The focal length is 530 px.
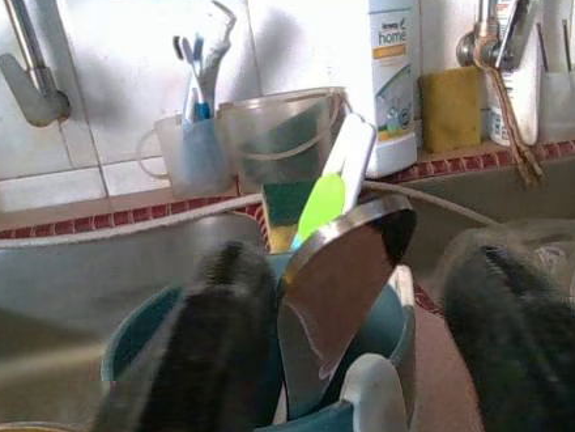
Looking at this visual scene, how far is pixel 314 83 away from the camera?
599 millimetres

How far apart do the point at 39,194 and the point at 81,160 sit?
60 mm

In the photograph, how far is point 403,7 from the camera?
0.510m

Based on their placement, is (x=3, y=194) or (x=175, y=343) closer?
(x=175, y=343)

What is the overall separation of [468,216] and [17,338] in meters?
0.490

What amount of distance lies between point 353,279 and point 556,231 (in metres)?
0.521

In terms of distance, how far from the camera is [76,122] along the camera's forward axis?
577 mm

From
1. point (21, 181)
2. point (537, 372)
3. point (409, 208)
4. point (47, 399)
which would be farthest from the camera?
point (21, 181)

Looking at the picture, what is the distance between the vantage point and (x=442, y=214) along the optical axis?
21.86 inches

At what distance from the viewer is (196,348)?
6.7cm

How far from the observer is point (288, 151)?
1.616 feet

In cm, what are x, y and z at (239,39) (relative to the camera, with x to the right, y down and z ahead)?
(-5.1, -18.9, 57.6)

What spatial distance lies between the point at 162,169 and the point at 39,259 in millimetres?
158

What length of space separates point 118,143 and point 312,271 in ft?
1.740

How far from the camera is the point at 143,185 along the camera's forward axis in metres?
0.606

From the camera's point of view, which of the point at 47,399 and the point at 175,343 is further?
the point at 47,399

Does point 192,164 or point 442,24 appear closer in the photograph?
point 192,164

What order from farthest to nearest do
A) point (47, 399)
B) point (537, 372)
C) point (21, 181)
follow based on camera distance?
1. point (21, 181)
2. point (47, 399)
3. point (537, 372)

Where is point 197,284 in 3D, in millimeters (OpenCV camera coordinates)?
(-14, 11, 83)

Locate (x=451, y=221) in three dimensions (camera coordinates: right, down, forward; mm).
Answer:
(178, 6, 559)

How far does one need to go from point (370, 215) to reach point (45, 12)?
54.8 centimetres

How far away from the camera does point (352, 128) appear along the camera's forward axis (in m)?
0.184

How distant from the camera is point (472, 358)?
3.56 inches
